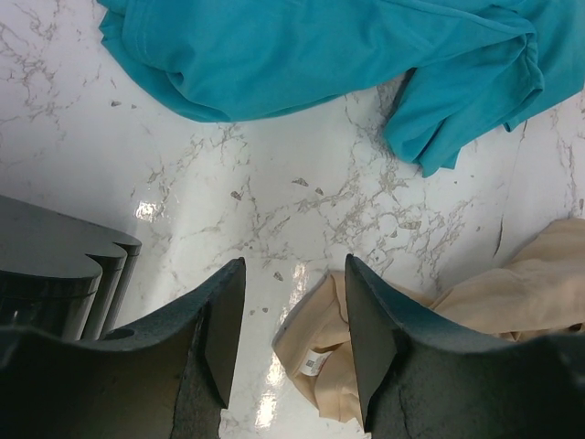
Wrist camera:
The distance separating the teal garment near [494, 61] from the fingertips is 31 centimetres.
